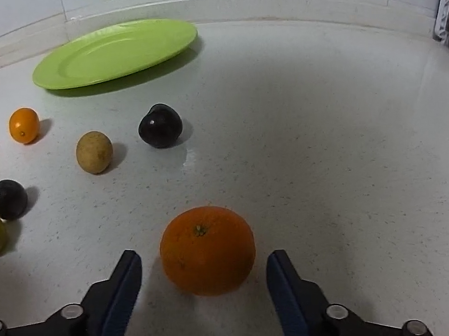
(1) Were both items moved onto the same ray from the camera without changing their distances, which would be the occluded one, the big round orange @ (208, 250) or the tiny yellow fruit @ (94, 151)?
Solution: the tiny yellow fruit
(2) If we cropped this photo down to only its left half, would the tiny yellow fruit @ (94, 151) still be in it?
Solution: yes
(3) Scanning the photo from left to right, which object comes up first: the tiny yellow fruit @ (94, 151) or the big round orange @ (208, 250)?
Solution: the tiny yellow fruit
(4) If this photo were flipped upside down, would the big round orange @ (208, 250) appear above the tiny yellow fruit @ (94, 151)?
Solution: yes
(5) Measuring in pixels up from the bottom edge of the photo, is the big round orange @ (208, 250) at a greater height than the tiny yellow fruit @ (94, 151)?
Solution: no
